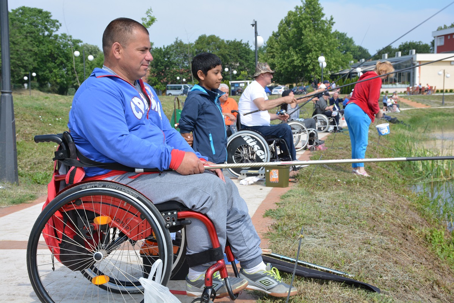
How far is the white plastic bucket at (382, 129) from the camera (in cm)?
767.2
